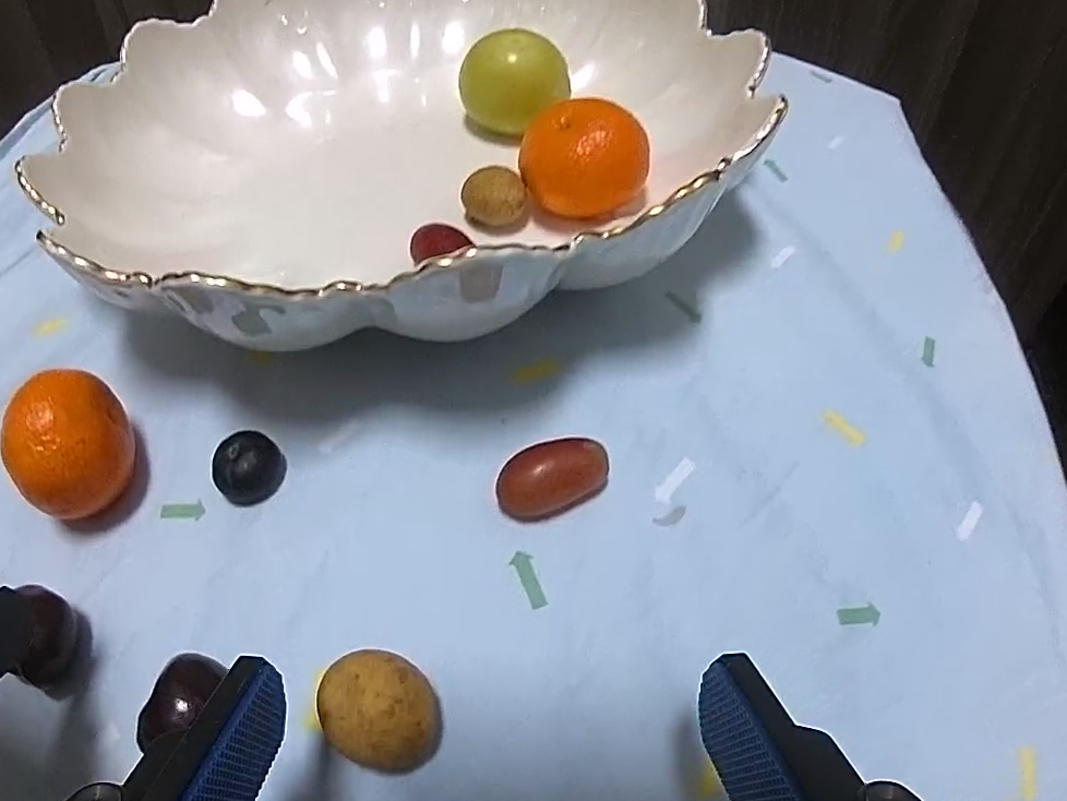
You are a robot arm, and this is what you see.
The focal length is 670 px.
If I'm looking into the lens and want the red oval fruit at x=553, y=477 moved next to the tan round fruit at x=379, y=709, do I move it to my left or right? Right
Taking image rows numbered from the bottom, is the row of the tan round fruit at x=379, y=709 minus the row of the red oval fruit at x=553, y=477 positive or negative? Negative
